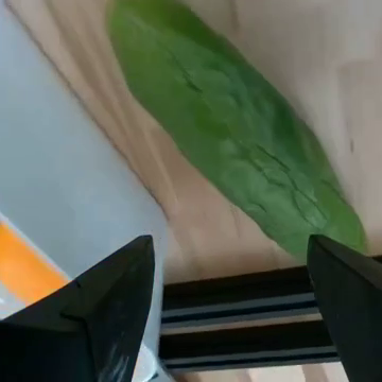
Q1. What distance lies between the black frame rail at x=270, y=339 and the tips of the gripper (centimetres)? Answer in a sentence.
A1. The black frame rail at x=270, y=339 lies roughly 15.8 cm from the fingertips.

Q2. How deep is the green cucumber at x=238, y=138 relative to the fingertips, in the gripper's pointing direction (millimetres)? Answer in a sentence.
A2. The approach depth from the fingertips to the green cucumber at x=238, y=138 is about 34 mm.

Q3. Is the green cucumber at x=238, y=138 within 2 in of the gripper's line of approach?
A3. yes

